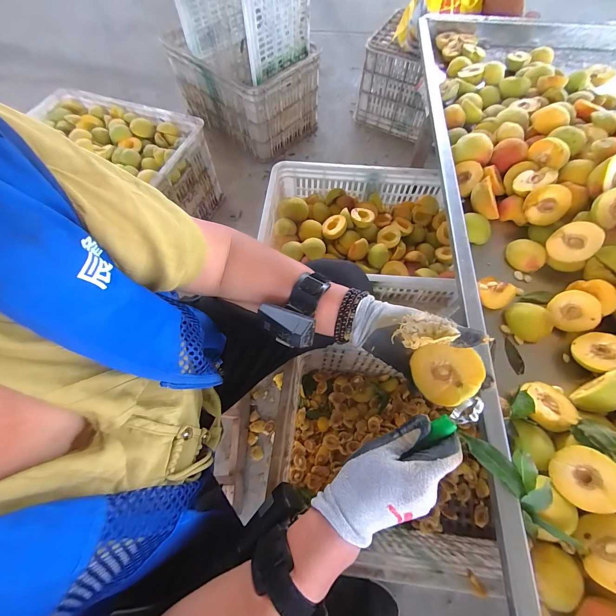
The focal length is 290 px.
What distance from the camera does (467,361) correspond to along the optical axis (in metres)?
0.300

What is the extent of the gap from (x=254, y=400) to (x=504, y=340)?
594mm

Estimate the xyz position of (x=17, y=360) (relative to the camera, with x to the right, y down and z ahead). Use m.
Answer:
(-0.168, 0.031, 0.169)

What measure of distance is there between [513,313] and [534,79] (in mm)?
635

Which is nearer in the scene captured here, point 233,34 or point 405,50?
point 405,50

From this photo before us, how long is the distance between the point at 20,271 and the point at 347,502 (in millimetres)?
282

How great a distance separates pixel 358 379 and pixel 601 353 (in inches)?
17.81

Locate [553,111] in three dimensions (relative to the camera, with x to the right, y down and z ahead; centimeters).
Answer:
(46.7, -37.4, 55.3)

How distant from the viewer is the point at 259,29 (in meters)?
0.898

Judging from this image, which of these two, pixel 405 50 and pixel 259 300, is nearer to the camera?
pixel 259 300

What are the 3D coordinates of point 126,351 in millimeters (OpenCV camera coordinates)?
(-135, 32, 217)

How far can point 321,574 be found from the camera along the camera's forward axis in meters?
0.234

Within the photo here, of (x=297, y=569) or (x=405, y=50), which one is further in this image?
(x=405, y=50)

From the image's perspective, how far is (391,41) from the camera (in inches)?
43.69

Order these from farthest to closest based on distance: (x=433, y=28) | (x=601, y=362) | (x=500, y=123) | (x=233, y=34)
(x=233, y=34) > (x=433, y=28) > (x=500, y=123) > (x=601, y=362)

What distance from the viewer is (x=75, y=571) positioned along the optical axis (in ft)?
0.587

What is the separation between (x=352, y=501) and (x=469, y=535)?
631mm

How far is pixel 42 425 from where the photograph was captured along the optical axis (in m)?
0.191

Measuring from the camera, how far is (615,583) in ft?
0.890

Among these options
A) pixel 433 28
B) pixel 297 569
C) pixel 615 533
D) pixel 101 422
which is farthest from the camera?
pixel 433 28

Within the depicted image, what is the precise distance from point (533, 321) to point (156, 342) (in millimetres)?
492

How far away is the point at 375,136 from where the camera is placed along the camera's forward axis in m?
1.289

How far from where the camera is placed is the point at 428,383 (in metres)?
0.314
